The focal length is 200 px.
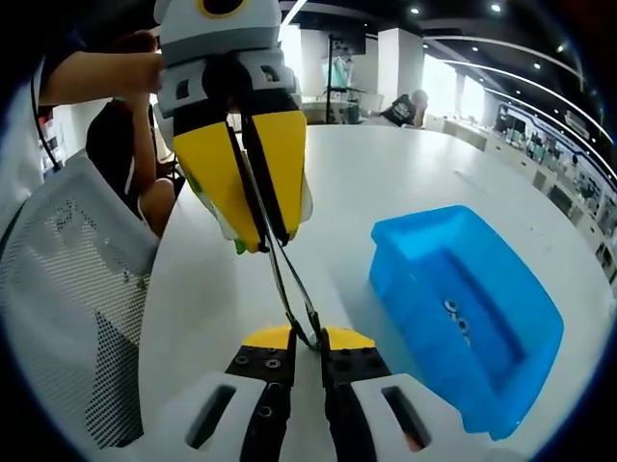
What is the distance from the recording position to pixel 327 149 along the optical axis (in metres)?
0.42

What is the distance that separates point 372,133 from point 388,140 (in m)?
0.08

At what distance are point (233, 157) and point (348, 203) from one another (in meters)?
0.21

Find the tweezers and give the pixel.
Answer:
(281,279)

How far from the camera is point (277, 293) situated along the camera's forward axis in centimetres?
15.4

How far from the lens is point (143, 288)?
161 mm

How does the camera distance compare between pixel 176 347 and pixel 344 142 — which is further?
pixel 344 142

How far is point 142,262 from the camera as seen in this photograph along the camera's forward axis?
6.87 inches

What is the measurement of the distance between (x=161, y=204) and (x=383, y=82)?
4.29m

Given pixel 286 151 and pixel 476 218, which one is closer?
pixel 286 151

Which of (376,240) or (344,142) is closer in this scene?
(376,240)

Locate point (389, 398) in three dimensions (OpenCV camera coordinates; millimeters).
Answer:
(27, 54, 48)

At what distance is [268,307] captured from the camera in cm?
14.4

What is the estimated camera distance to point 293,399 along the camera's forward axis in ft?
0.30

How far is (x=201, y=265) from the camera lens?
0.572 feet

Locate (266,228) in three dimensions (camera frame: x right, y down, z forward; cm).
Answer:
(-1.4, -0.2, 6.3)

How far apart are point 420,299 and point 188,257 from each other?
204 millimetres

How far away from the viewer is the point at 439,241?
0.559 ft
